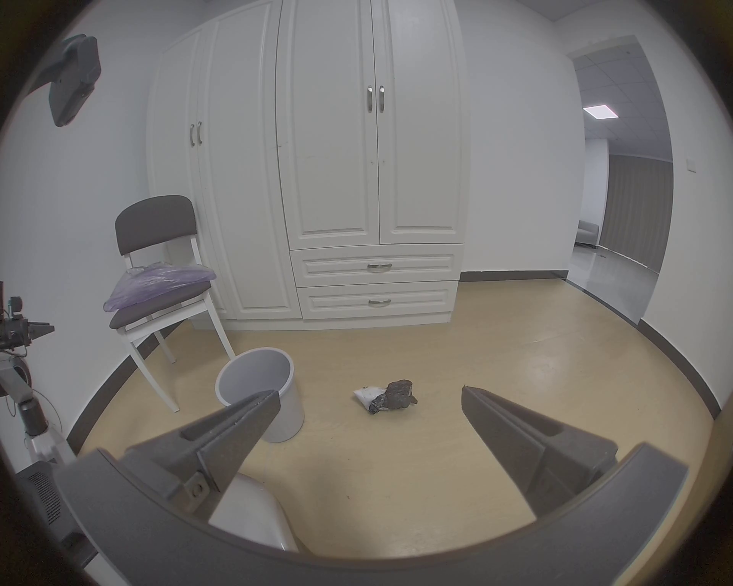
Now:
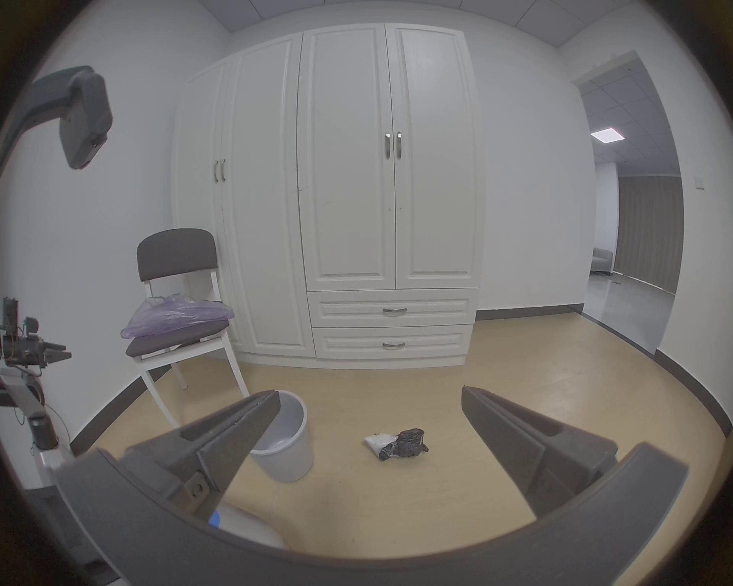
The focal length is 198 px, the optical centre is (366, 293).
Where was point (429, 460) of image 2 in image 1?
[419, 412]
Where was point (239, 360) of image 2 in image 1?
[225, 327]
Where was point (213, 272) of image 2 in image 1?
[193, 239]
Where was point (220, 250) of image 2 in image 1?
[199, 215]
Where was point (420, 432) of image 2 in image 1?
[408, 383]
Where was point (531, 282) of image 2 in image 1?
[516, 245]
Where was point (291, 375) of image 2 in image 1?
[278, 338]
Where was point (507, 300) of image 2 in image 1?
[492, 262]
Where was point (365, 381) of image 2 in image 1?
[352, 339]
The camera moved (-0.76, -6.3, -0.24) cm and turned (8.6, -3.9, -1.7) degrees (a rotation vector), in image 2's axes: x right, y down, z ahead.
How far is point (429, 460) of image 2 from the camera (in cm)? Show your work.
In image 1: (419, 412)
Lens distortion: too large to triangulate
Depth by eye ≈ 52.0 cm
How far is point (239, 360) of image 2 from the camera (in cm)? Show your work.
In image 1: (225, 327)
Lens distortion: too large to triangulate
Depth by eye ≈ 103.7 cm
